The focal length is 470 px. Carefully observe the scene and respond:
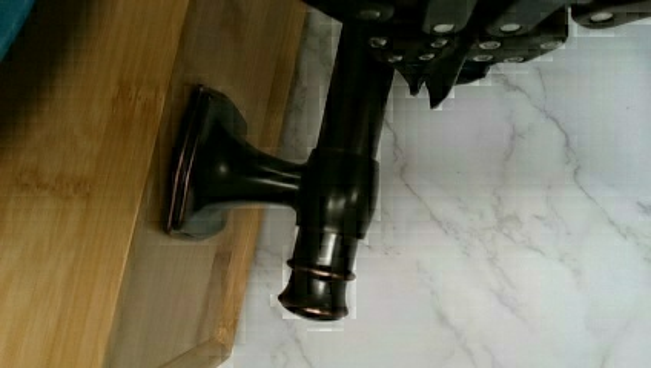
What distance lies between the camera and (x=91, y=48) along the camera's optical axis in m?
0.127

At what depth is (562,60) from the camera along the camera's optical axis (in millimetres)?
245

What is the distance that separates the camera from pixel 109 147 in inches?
4.87

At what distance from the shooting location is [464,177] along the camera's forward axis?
24.3 centimetres

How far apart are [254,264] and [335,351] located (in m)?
0.062

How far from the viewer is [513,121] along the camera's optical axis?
244 mm

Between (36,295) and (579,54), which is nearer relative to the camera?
(36,295)

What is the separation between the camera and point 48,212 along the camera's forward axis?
0.407ft

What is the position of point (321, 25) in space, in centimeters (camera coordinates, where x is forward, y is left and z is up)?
(26.0, 0.6, 8.4)

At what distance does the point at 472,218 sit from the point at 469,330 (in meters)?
0.056

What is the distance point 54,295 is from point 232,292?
11.2 centimetres

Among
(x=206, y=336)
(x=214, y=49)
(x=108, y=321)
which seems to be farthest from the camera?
(x=206, y=336)

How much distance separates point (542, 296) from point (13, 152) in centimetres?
22.7

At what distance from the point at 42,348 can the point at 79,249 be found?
2.7 cm

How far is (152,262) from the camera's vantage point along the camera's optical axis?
0.451 feet

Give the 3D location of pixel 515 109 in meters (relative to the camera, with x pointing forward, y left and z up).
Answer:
(0.245, -0.094, 0.036)

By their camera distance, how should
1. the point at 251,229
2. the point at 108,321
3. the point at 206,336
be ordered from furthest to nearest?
the point at 251,229 → the point at 206,336 → the point at 108,321

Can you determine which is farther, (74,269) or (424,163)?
(424,163)

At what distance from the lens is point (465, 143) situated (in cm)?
24.5

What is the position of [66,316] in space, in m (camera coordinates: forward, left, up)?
(0.122, 0.068, -0.035)

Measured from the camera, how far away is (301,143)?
254 millimetres

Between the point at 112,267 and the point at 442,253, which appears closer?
the point at 112,267

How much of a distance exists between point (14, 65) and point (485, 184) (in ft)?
0.665
